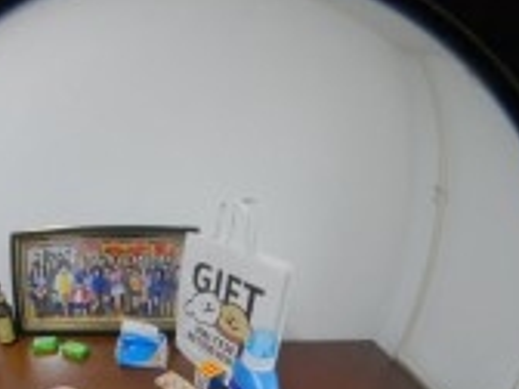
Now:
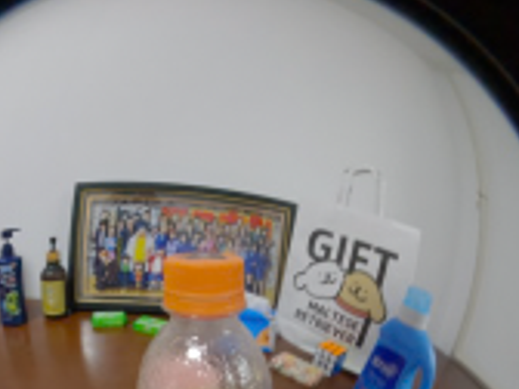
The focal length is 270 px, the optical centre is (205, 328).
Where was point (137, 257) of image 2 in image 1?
[63, 291]
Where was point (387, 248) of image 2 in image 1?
[254, 284]
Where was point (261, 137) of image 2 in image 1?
[166, 164]
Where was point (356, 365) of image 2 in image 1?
hidden
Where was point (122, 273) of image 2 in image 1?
[53, 304]
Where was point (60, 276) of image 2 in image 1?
[6, 313]
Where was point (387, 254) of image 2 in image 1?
[254, 290]
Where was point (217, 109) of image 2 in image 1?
[124, 143]
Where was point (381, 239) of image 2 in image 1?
[249, 275]
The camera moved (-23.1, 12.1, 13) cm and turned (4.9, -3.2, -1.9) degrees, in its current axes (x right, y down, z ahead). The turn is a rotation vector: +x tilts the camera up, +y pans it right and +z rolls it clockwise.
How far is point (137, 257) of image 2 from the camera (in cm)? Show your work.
Match in image 1: (63, 291)
Lens distortion: too large to triangulate
Estimated depth ≈ 68.6 cm
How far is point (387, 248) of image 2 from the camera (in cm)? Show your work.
Match in image 1: (254, 284)
Lens distortion: too large to triangulate
Estimated depth ≈ 44.0 cm
